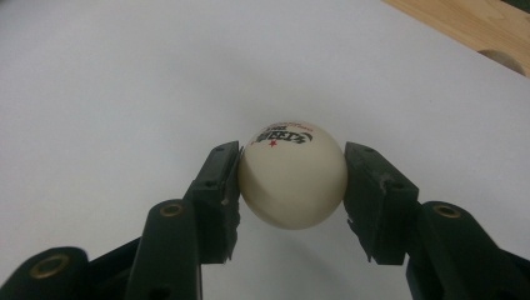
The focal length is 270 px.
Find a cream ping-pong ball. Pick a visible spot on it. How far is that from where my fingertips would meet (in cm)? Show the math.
Where the fingertips would meet: at (286, 165), depth ≈ 11.2 cm
Cream ping-pong ball: at (293, 171), depth ≈ 7.8 cm
Forward = object depth − fingertip depth = 7.8 − 11.2 = -3.4 cm
Right of the fingertips ≈ -0.1 cm
Down from the fingertips ≈ 0.0 cm
Total distance = √(forward² + right² + down²) = √((-3.4)² + (-0.1)² + 0.0²) = 3.4 cm
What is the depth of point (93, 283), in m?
0.060
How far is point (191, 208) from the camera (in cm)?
7.1
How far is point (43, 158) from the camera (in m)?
0.186
